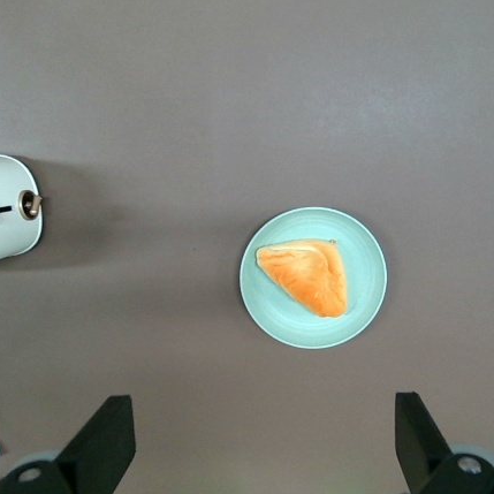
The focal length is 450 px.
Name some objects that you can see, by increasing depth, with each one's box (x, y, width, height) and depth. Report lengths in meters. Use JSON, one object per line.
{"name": "golden bread slice", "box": [256, 238, 91, 79], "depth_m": 0.577}
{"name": "light green plate", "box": [240, 207, 147, 142], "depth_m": 0.622}

